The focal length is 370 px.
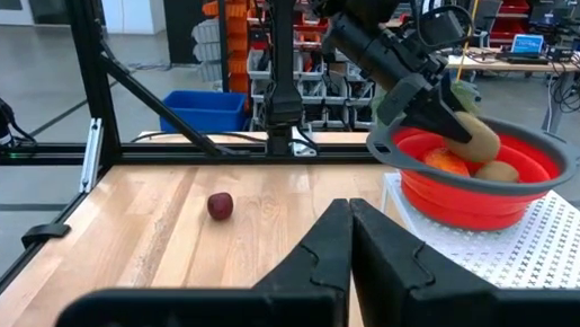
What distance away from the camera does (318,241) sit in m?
0.075

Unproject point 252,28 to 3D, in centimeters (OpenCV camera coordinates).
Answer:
(-25.4, -93.2, 249.1)

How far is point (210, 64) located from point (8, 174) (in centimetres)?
151.3

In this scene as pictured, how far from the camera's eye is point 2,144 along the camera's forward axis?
0.797m

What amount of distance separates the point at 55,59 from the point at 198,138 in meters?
4.758

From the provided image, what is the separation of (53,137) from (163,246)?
285.8 centimetres

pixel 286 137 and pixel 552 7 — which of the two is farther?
pixel 552 7

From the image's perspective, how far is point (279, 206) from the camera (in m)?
0.670

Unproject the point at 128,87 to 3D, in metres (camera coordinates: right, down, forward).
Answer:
(-0.316, -0.150, 0.724)

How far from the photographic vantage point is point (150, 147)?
0.841 meters

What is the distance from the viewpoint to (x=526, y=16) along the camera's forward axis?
4.489 meters

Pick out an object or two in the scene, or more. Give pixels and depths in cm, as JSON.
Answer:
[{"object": "blue bin", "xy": [206, 109], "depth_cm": 263.2}]

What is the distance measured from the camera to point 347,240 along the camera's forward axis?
7.6cm

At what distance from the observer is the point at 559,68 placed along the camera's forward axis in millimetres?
2236

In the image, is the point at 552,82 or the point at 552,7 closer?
the point at 552,82

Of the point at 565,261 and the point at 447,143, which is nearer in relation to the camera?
the point at 565,261

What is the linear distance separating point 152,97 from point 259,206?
0.315m

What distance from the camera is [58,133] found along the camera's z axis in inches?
115.90
